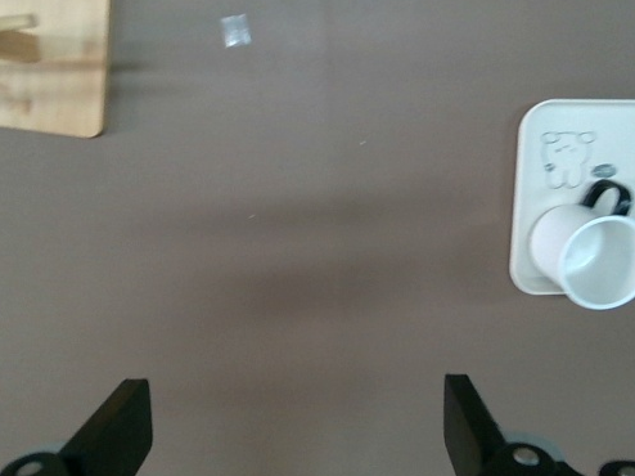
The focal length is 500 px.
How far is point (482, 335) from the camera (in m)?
0.584
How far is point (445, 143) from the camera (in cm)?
54.0
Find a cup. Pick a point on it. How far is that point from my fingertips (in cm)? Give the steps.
Where the fingertips would meet: pixel (300, 388), depth ≈ 16.4 cm
Cup: pixel (598, 255), depth ≈ 57.2 cm
Forward = object depth - fingertip depth = 57.2 - 16.4 = 40.8 cm
Right of the fingertips ≈ 31.8 cm
Down from the fingertips ≈ 0.2 cm
Straight-line distance = √(forward² + right² + down²) = √(40.8² + 31.8² + 0.2²) = 51.7 cm
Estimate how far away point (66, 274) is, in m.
0.547
